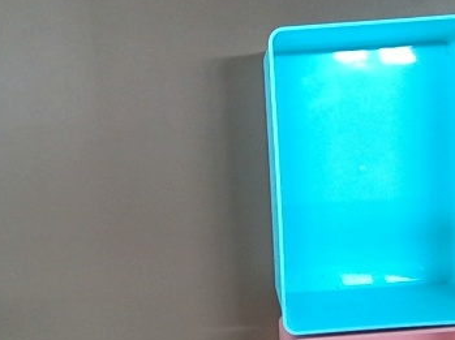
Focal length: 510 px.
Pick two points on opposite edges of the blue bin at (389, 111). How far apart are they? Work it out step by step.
Physical size ≈ 32.3 cm
Opposite edges: (385, 20), (400, 326)
Size in the image = √((400 - 385)² + (326 - 20)²) = 306 px
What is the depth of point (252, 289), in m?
0.622
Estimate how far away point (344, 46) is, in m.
0.577
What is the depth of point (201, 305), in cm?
62.5
